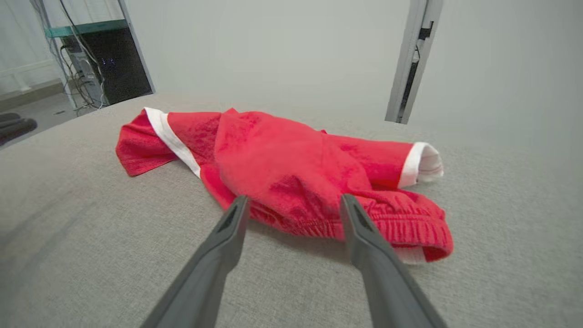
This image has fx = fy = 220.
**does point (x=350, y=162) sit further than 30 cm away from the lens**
Nope

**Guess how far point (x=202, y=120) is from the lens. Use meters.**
Around 0.226 m

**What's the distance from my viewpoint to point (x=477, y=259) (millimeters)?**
Around 166 mm

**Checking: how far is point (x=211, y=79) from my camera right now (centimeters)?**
Around 83.6 cm

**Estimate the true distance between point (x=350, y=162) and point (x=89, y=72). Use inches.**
Around 70.2 in

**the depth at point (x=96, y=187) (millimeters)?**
Around 252 mm

